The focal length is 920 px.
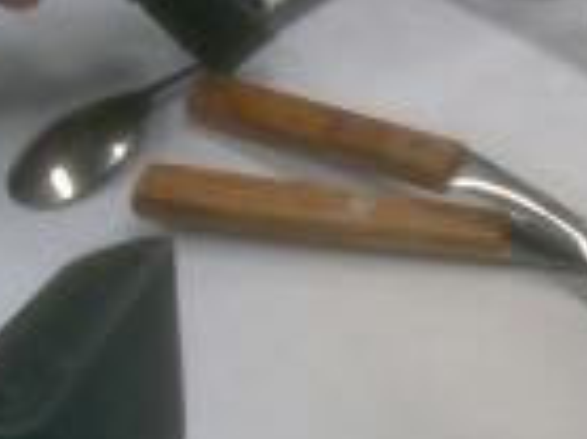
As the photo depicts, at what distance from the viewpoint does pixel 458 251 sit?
225 mm

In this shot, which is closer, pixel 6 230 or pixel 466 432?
pixel 466 432

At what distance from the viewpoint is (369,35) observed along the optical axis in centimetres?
31.7

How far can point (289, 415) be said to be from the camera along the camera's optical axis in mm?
202

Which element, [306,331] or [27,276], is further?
[27,276]

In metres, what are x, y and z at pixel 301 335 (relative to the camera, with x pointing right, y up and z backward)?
(0.003, -0.028, -0.219)

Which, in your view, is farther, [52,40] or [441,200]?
[52,40]

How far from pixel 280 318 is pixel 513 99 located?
10.7 cm

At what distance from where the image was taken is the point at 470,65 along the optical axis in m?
0.294

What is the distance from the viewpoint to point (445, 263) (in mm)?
230

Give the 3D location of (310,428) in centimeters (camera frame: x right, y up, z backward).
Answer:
(0.4, -4.5, -19.9)

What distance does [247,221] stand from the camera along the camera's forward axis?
0.782 feet

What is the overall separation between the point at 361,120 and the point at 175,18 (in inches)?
2.86

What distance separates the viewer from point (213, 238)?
250 millimetres

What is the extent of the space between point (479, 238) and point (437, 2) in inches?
5.26

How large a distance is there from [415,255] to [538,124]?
0.212ft

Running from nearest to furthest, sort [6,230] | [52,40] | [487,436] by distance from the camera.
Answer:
[487,436] < [6,230] < [52,40]

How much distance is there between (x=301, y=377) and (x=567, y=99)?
126 millimetres

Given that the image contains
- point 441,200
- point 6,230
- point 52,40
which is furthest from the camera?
point 52,40

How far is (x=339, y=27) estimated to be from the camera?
1.058 ft

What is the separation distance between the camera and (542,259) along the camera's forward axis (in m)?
0.220

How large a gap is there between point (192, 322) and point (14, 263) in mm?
58

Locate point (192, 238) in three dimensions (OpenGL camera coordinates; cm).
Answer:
(-2.6, -0.5, -25.1)
